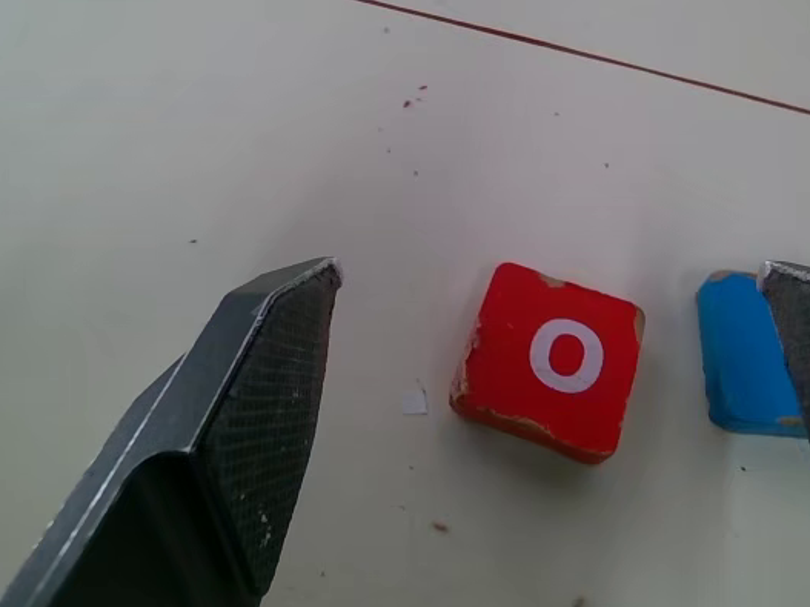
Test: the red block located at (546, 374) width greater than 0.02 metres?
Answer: yes
